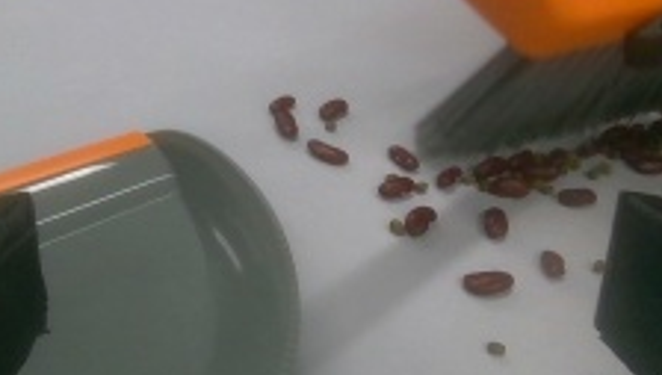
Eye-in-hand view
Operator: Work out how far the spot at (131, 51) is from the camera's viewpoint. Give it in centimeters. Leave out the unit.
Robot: 30
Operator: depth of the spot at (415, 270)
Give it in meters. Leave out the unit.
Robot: 0.23
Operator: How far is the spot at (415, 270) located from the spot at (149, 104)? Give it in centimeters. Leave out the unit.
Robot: 13
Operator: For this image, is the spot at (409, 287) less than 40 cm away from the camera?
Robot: Yes
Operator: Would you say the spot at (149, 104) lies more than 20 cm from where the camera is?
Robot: Yes
